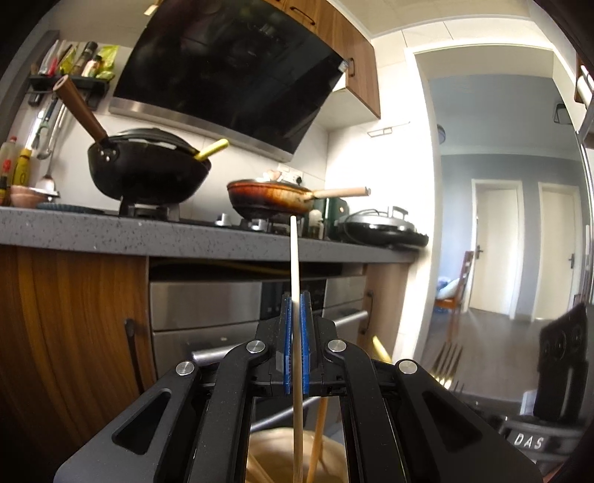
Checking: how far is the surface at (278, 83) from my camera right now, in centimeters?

It's 80.3 cm away.

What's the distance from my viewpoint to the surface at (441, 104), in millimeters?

2023 mm or so.

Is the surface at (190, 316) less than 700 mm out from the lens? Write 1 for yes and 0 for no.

1

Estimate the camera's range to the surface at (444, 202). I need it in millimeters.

2983 mm or so.

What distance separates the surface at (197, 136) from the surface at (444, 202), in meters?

~3.473 m

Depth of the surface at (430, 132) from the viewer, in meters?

0.911 m from the camera.

